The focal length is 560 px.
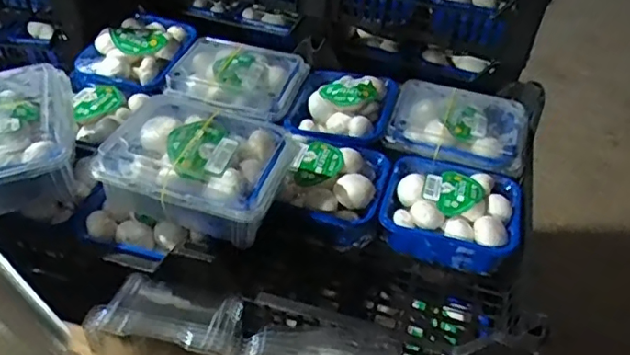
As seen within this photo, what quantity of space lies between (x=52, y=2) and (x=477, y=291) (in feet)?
2.04

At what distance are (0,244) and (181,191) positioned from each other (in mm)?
232

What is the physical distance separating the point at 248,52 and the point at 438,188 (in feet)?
1.04

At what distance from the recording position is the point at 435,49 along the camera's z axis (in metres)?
0.82

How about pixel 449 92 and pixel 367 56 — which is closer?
pixel 449 92

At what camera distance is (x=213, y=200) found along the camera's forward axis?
1.620ft

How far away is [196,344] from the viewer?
45.5cm

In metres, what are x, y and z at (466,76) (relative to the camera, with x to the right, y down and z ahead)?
(0.221, -0.147, 0.818)

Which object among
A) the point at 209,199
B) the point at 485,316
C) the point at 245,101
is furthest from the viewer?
the point at 245,101

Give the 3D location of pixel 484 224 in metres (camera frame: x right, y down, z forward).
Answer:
(0.179, 0.050, 0.592)

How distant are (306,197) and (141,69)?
0.29 m

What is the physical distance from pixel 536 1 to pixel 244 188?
0.47m

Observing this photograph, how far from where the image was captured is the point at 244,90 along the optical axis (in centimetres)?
71.0

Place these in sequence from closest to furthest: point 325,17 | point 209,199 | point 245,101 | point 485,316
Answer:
1. point 209,199
2. point 485,316
3. point 245,101
4. point 325,17

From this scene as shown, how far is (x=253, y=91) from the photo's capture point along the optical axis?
70.6 cm

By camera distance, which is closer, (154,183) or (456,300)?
(154,183)

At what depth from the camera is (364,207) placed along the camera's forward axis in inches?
23.72

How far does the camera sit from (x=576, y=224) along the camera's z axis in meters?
2.37

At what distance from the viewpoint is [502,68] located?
2.585 feet

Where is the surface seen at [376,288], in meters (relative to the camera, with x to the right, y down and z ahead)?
(0.066, 0.117, 0.595)

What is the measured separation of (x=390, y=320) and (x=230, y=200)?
20.8 centimetres

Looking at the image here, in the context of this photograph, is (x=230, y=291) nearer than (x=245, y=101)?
Yes

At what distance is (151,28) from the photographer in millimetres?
757
